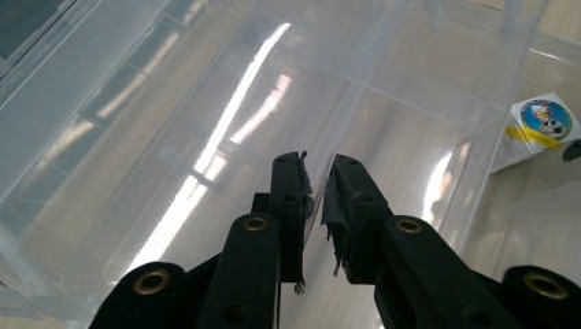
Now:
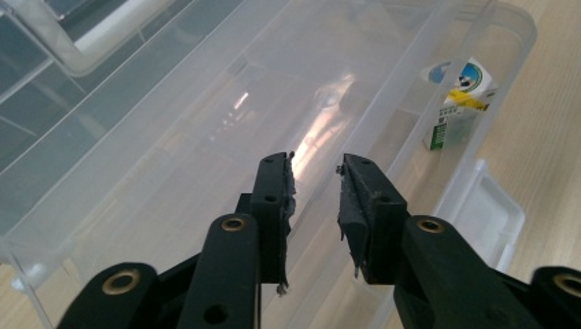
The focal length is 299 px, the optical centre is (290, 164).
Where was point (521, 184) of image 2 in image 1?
[563, 212]
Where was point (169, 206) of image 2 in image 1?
hidden
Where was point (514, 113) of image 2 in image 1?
hidden
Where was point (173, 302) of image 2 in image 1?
on the gripper
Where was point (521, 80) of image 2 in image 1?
hidden
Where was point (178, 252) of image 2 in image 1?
hidden
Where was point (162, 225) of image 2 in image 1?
hidden
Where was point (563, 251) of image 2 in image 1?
out of view
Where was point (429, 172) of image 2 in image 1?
[486, 195]
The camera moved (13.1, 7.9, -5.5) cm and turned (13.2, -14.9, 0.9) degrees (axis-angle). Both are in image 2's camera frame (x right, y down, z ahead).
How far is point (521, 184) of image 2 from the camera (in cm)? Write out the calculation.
In image 1: (563, 212)
Lens distortion: small
With the camera's turn undone = (563, 212) rotated by (-13.2, 14.9, -0.9) degrees = (795, 315)
Disparity in x = 795 - 521 = 274 px
Pixels from centre = 795 - 290 = 505 px
Depth = (focal length * move right - pixels from centre * move ahead) / disparity = (299 * 13.1 - 505 * (-5.5)) / 274 = (3916.9 - (-2777.5)) / 274 = 6694.4 / 274 = 24.4 cm
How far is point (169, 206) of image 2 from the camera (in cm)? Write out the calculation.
In image 1: hidden, so can't triangulate
Depth by eye ~ 26.9 cm
